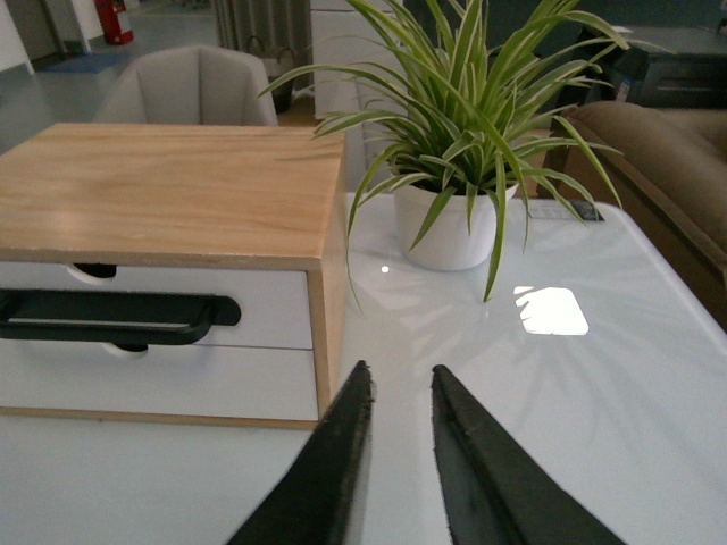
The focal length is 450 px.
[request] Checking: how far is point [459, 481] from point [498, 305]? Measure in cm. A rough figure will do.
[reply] 56
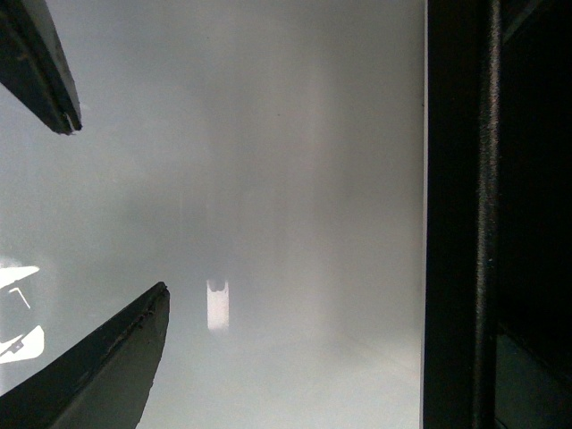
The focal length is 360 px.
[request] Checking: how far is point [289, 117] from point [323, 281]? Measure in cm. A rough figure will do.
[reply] 11
